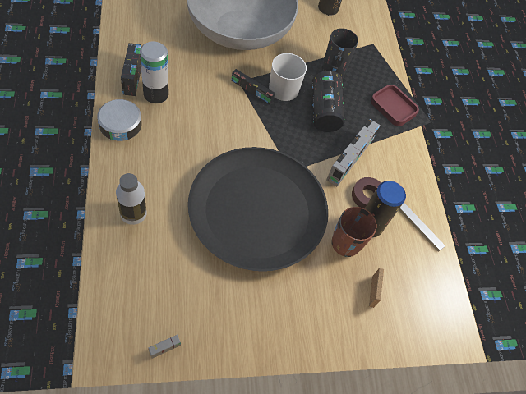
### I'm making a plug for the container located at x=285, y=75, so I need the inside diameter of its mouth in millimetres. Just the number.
71

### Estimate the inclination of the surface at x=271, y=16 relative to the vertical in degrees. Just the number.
58

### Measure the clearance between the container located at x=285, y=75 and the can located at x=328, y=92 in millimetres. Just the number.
23

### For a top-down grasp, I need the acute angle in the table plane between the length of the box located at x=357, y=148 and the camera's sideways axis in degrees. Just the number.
55

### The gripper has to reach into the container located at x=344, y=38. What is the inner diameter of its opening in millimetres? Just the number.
58

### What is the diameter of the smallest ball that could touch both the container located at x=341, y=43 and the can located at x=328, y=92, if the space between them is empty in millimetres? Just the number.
26

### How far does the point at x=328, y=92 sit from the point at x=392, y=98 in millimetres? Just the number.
186

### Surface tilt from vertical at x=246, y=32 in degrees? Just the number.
90

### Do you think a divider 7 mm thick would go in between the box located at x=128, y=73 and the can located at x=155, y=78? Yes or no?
Yes

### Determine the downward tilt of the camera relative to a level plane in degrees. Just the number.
59

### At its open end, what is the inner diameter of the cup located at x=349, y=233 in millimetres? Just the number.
64

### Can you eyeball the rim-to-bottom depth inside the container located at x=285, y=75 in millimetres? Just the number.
66

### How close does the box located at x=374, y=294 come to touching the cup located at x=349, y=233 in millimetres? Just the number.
47

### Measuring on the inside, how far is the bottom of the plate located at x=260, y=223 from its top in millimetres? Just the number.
20

